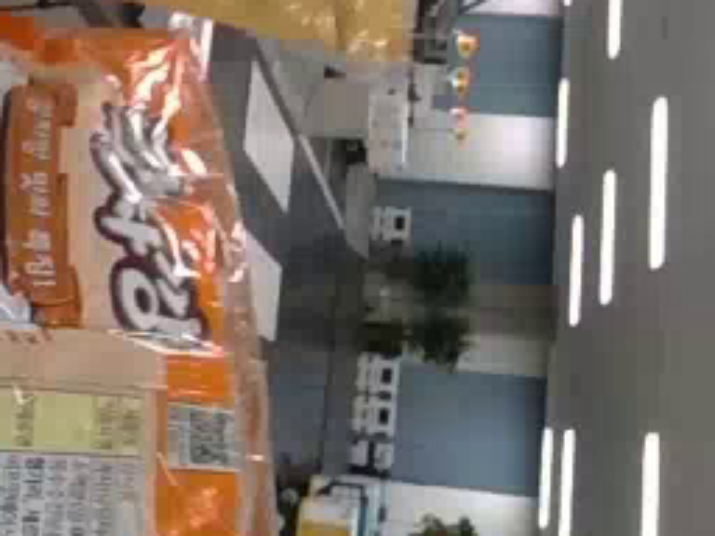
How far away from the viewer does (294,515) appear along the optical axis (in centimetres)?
671.7

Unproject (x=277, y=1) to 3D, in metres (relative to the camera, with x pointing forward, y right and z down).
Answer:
(0.237, -0.017, -0.059)

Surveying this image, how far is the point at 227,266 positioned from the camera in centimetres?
25.2

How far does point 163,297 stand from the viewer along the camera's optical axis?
234 mm

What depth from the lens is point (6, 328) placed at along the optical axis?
21.0cm

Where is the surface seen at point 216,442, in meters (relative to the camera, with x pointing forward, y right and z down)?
(0.233, -0.030, 0.036)

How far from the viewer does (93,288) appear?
8.79 inches

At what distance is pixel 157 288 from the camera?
0.233 meters

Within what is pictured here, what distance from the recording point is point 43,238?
0.218 m

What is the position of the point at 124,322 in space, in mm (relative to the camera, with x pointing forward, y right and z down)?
(226, -48, 11)

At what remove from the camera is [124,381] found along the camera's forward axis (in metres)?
0.222

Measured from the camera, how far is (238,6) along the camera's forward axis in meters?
0.237
